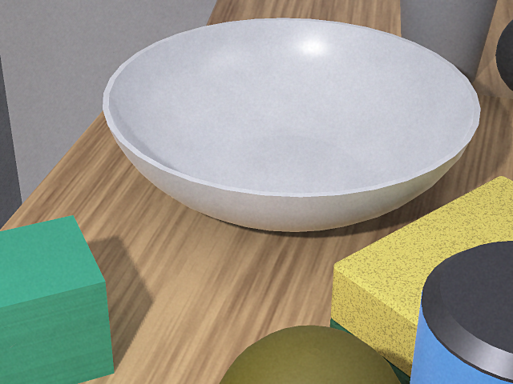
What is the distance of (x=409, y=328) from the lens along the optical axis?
382 mm

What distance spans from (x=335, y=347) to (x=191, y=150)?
239mm

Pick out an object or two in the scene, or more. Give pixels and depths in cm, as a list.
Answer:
- bowl (290, 121): 56.9 cm

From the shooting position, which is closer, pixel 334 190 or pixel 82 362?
pixel 82 362

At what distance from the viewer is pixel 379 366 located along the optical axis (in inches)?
12.69

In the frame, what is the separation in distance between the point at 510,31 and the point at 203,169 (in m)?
0.205

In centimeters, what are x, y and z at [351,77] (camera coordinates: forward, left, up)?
(57.2, -5.5, 6.7)

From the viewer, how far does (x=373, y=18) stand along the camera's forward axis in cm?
71.0

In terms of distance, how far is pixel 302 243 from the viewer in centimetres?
48.0

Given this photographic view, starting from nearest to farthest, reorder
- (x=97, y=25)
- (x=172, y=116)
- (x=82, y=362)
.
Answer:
(x=82, y=362), (x=172, y=116), (x=97, y=25)

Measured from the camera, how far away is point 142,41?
2146mm

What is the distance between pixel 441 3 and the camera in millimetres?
580

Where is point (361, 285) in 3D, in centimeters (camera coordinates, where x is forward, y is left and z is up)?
(39.7, -4.2, -3.8)

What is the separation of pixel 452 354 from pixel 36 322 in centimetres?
19.6

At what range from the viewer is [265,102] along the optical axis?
574 mm

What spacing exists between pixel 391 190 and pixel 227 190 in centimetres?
7.3

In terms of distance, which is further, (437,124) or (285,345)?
(437,124)

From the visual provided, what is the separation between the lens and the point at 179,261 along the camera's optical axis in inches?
18.39
